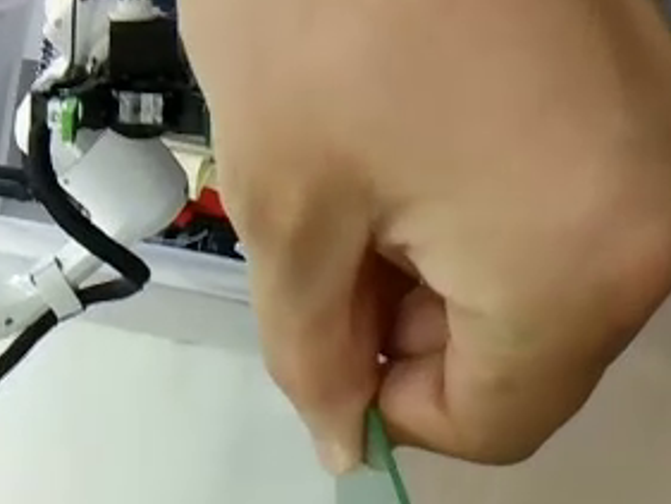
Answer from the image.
the spot at (667, 469) depth value: 41.3 cm
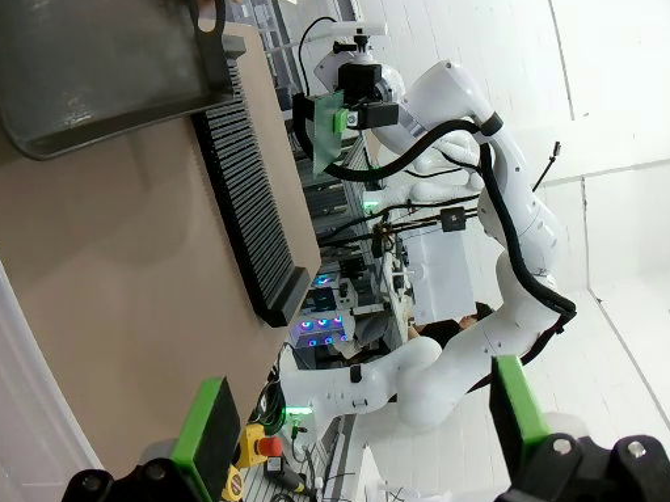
the spot at (49, 482) depth value: 26.3 cm
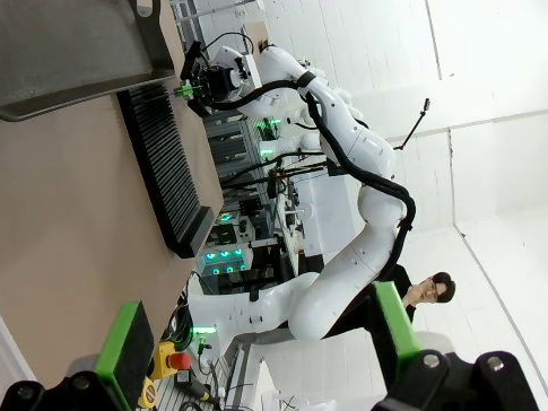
the spot at (283, 166) depth value: 291.4 cm
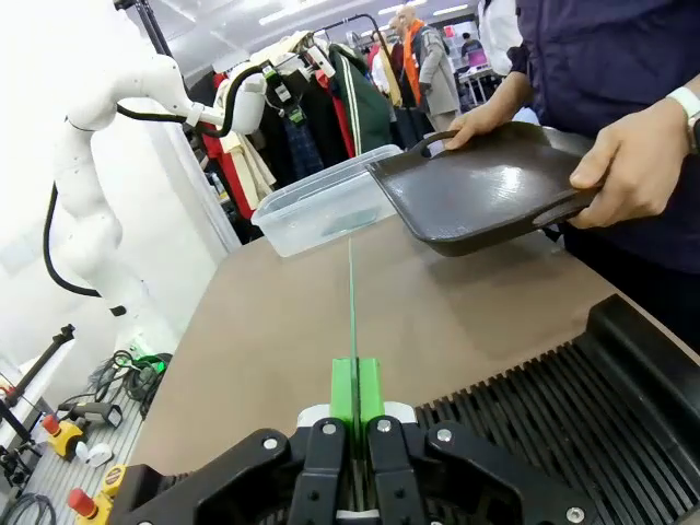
the spot at (480, 143) depth value: 62.8 cm
